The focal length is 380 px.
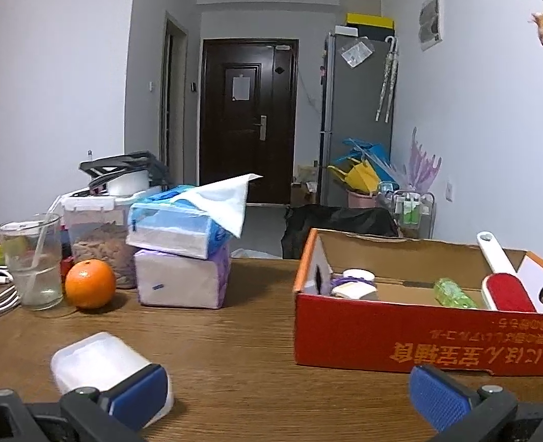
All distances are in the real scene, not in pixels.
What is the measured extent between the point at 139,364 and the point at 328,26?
481.4cm

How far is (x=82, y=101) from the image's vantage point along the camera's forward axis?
8.040 ft

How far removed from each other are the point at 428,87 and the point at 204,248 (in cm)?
217.4

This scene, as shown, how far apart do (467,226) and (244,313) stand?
1.49m

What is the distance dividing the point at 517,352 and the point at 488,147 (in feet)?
4.59

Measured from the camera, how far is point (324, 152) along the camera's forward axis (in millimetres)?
3008

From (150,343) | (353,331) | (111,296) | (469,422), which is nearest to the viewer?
(469,422)

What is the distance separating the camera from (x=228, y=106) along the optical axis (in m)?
4.59

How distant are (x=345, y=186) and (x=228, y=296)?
8.181 ft

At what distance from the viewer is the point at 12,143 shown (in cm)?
248.0

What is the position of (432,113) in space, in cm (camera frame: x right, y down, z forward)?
(94.3, -66.5, 207.5)

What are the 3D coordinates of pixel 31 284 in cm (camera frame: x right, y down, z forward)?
(-29.5, 6.6, 39.7)

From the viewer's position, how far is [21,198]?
257.5cm

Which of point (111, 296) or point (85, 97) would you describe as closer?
point (111, 296)

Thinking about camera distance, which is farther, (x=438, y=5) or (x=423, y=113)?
(x=423, y=113)

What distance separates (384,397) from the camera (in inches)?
10.93

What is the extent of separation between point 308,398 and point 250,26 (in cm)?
478.5

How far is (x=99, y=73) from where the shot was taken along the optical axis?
2.42m

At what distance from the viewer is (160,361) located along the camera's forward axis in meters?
0.32

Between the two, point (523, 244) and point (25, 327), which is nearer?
point (25, 327)

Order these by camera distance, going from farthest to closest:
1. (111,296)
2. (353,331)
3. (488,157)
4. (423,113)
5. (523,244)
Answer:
(423,113) → (488,157) → (523,244) → (111,296) → (353,331)

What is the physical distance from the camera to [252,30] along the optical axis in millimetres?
4324

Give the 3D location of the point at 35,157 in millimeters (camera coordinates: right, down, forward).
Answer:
(-1813, -547, 2516)
